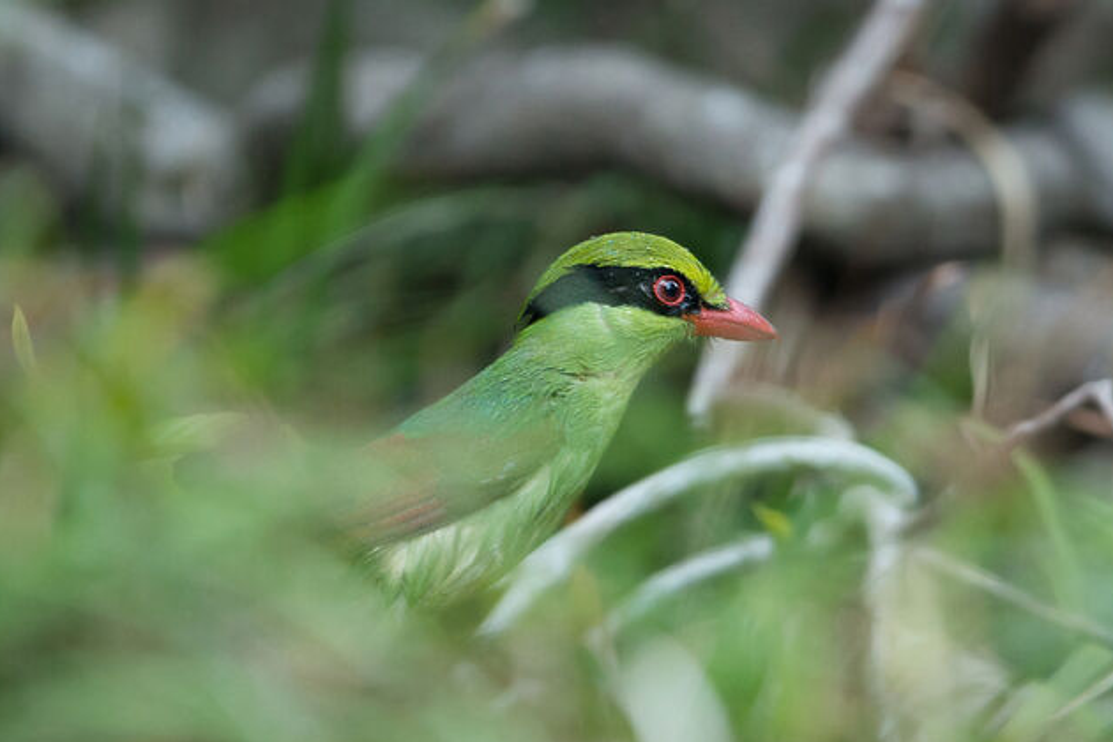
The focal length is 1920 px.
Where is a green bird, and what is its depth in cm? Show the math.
Location: (539, 412)
Edges: (387, 571), (688, 253)
Apparent size = sqrt((688 - 387)**2 + (571 - 253)**2) = 438 px
True size ~ 10.4 cm
Depth = focal length * true size / apparent size = 1920 * 10.4 / 438 = 45.6 cm
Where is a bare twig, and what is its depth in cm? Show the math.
Location: (673, 488)
Edges: (479, 629), (871, 449)
Apparent size = sqrt((871 - 479)**2 + (629 - 449)**2) = 431 px
True size ~ 13.2 cm
Depth = focal length * true size / apparent size = 1920 * 13.2 / 431 = 58.8 cm
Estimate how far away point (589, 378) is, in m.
0.463
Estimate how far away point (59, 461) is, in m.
0.542
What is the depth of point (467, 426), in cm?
44.6
